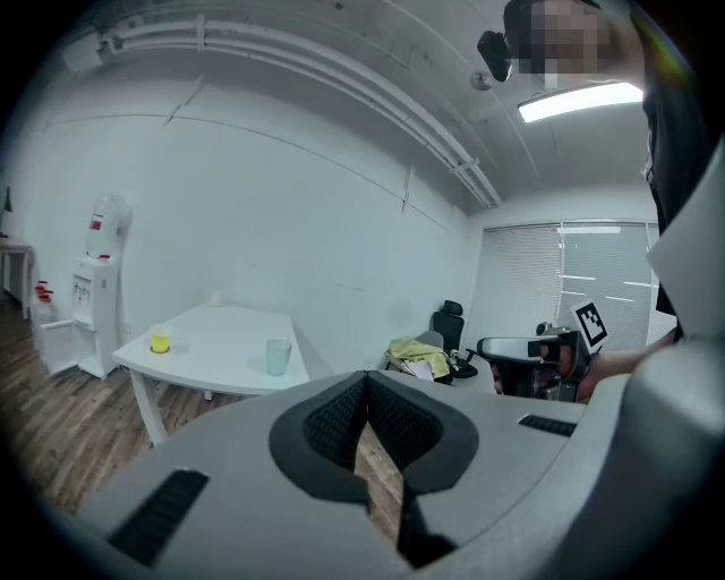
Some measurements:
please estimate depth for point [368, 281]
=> 159.9 centimetres
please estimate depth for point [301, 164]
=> 117.1 centimetres
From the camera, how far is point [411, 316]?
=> 194.0 centimetres
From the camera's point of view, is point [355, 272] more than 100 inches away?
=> no
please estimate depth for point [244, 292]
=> 109.2 centimetres
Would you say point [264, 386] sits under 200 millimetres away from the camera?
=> no
